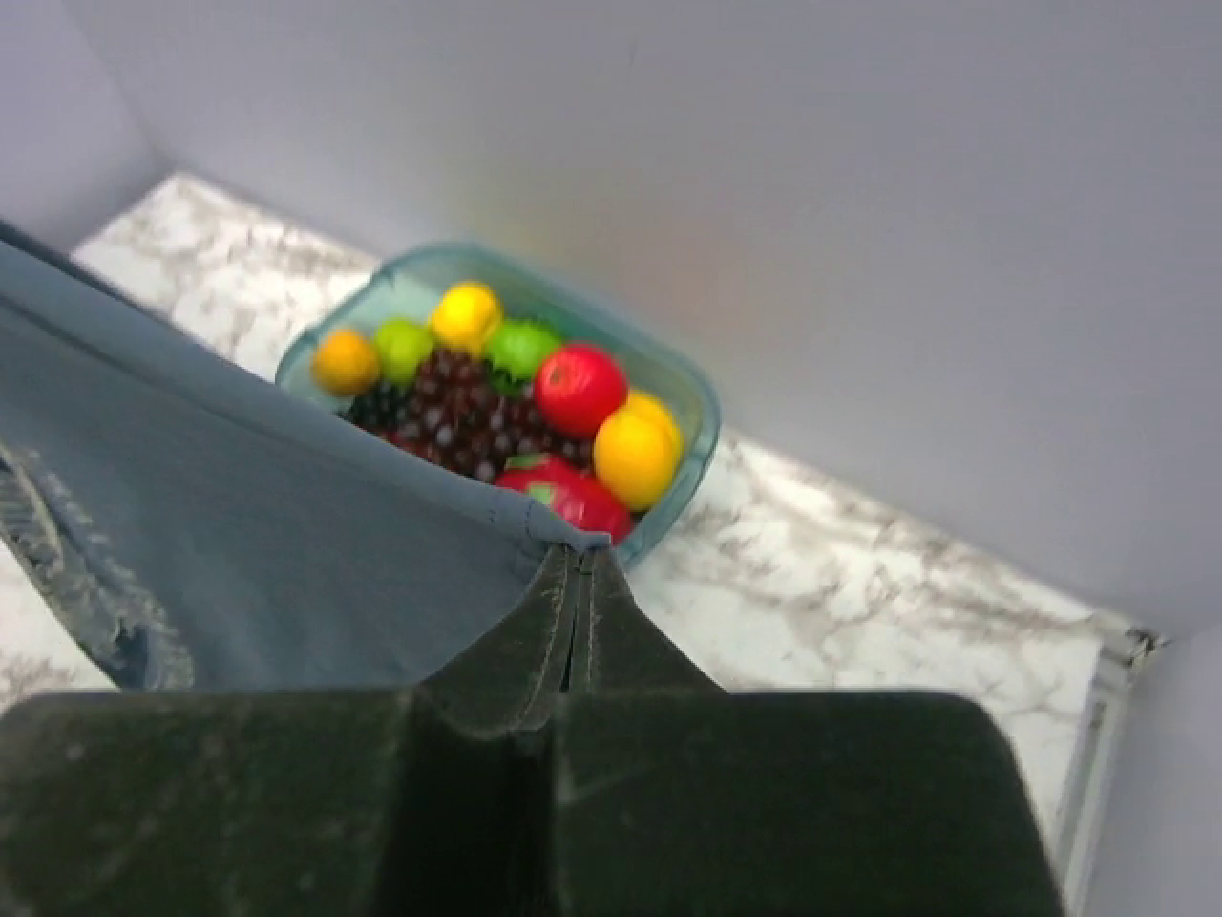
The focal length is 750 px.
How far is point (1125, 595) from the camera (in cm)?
61.5
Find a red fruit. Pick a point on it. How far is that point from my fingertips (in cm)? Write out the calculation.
Where the fingertips would meet: pixel (585, 562), depth ≈ 14.9 cm
Red fruit: pixel (579, 383), depth ≈ 61.3 cm
Forward = object depth - fingertip depth = 61.3 - 14.9 = 46.4 cm
Right of the fingertips ≈ -2.4 cm
Down from the fingertips ≈ -8.4 cm
Distance = √(forward² + right² + down²) = √(46.4² + (-2.4)² + (-8.4)²) = 47.2 cm
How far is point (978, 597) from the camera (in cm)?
63.8
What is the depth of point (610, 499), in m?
0.600
